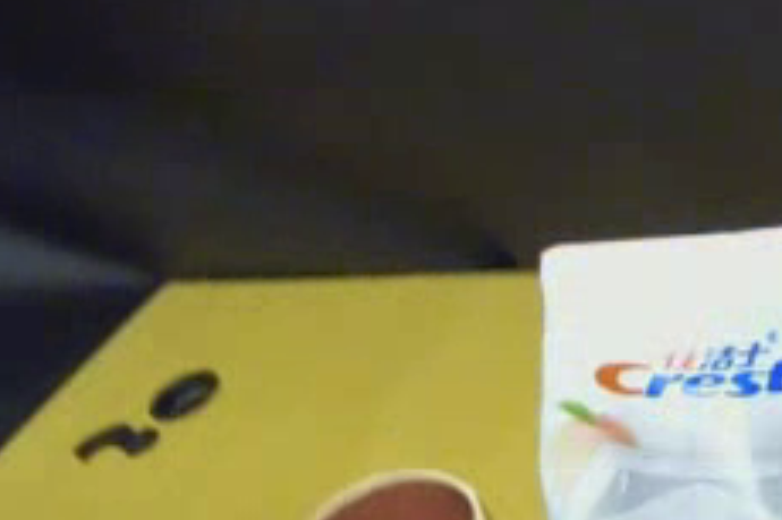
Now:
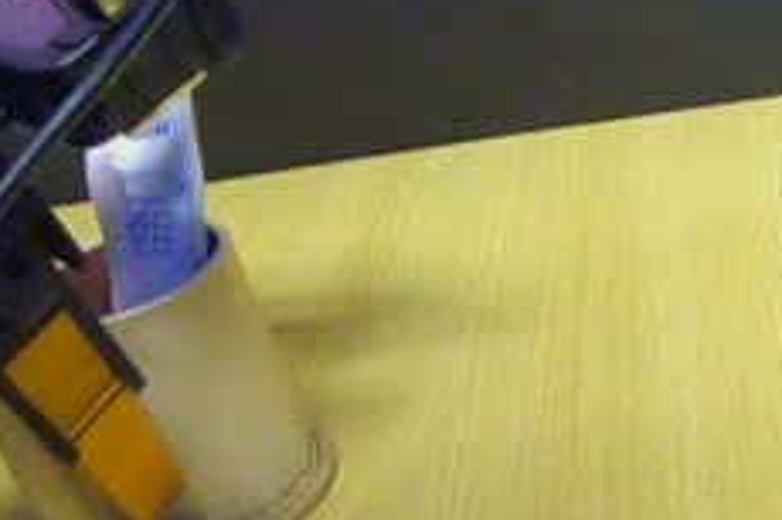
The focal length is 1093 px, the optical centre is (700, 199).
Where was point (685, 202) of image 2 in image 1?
out of view
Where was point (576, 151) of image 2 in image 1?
out of view
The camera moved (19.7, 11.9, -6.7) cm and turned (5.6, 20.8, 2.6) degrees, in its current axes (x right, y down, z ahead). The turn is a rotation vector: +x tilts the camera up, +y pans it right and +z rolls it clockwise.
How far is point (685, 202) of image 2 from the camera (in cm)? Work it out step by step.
Match in image 1: out of view, so can't triangulate
Depth ≈ 57.6 cm
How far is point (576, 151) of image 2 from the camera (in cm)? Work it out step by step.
Match in image 1: out of view, so can't triangulate
Depth ≈ 65.2 cm
